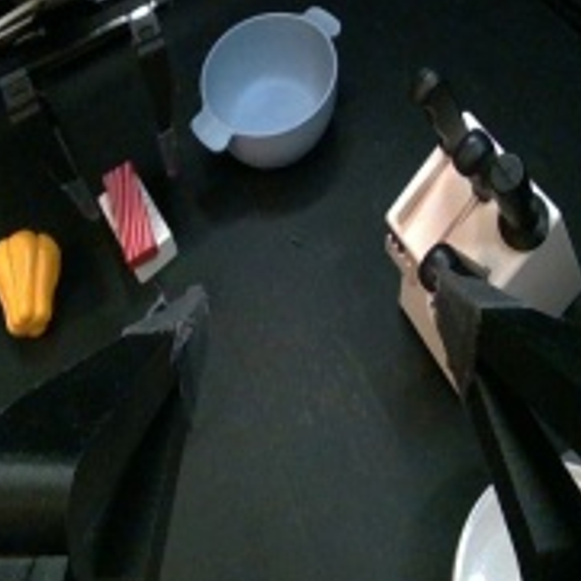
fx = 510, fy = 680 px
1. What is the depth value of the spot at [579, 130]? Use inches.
Approximately 16.5 inches.
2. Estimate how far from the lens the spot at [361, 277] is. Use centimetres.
Approximately 38.6 centimetres.
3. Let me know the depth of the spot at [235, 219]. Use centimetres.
Approximately 42.3 centimetres.
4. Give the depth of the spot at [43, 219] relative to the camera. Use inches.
Approximately 17.9 inches.
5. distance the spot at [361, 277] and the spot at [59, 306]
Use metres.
Approximately 0.243 metres.
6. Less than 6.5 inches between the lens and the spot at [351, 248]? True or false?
False.
